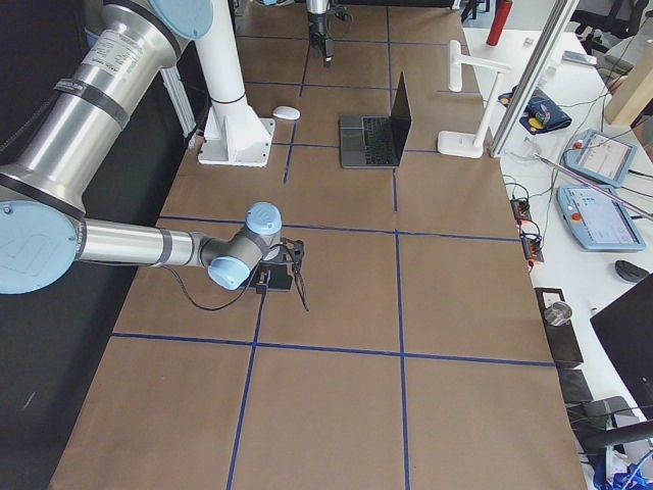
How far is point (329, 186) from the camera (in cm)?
135.3
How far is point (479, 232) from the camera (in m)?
1.24
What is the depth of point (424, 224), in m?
1.26
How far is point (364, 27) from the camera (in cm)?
203.9
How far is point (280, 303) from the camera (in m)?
1.09
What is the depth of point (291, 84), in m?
1.72
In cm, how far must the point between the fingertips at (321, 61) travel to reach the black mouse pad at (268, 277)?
84.7
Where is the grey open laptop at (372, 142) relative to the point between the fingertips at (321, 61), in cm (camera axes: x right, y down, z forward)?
19.8, 26.7, 10.3
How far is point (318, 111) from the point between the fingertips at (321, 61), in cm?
25.3
